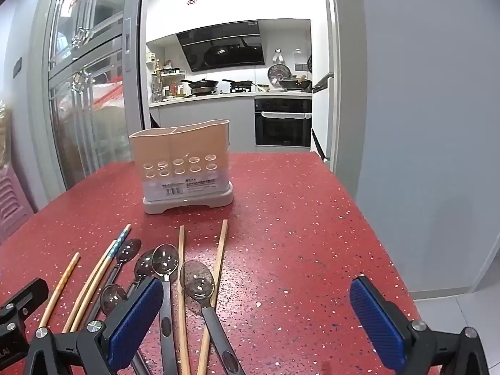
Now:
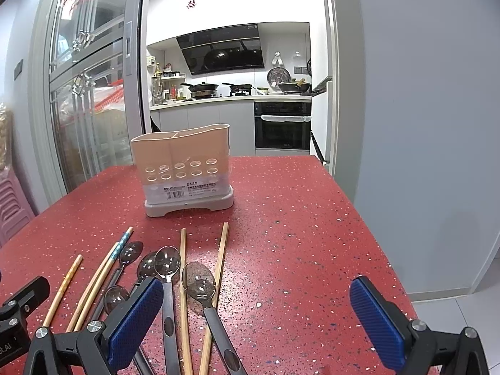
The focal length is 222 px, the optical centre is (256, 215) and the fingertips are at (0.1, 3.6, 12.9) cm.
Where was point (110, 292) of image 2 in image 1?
[107, 291]
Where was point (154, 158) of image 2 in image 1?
[153, 154]
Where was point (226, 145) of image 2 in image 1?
[226, 141]
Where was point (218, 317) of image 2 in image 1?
[217, 317]
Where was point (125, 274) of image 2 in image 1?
[122, 272]
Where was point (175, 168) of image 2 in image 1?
[174, 165]
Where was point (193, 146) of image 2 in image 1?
[192, 142]
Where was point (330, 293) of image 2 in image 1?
[331, 293]
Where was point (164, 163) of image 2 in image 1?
[162, 159]
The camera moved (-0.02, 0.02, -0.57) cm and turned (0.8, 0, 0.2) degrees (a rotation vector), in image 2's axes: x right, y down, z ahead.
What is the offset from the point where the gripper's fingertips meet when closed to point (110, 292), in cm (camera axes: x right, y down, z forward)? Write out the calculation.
Same point in image 1: (107, 291)
Lens distortion: too large to triangulate
Estimated depth ≈ 18.3 cm
Right of the camera ≈ -15.1 cm
Down from the camera ≈ 8.0 cm
Offset = (right, down, depth) − fingertips = (-15.1, 8.0, 18.3) − (0.1, 3.6, 12.9) = (-15.2, 4.4, 5.4) cm
Between the fingers? no
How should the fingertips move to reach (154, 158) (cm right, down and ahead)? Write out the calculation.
Same point in image 1: (153, 154)
Lens distortion: too large to triangulate
Estimated depth ≈ 28.8 cm
Right of the camera ≈ -14.6 cm
Down from the camera ≈ -8.2 cm
Offset = (right, down, depth) − fingertips = (-14.6, -8.2, 28.8) − (0.1, 3.6, 12.9) = (-14.7, -11.8, 15.9) cm
Between the fingers? no
